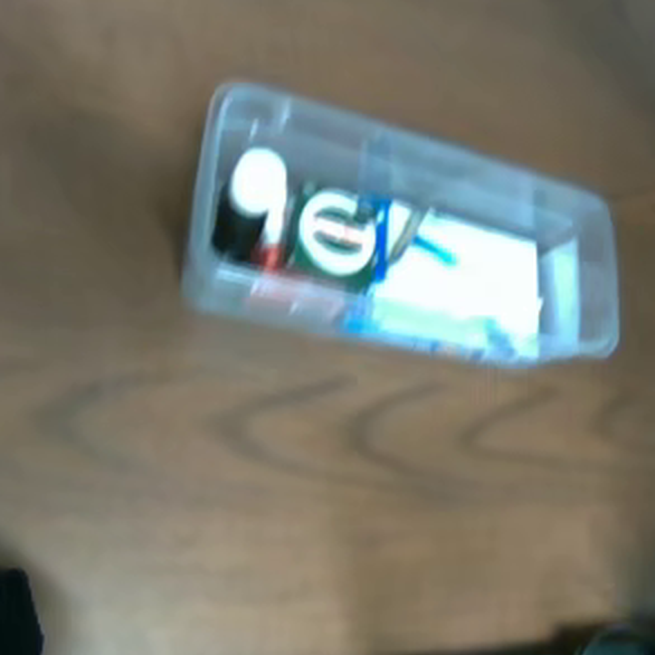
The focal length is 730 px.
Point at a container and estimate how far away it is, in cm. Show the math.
Location: (434, 253)
Endpoints: (389, 344), (430, 140)
Size in pixels = sqrt((430 - 389)^2 + (344 - 140)^2) = 208 px
True size ≈ 15.1 cm
Distance from the camera = focal length * true size / size in pixels = 730 * 15.1 / 208 = 53.0 cm
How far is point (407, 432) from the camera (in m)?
0.552
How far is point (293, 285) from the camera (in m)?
0.454
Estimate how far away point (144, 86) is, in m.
0.538
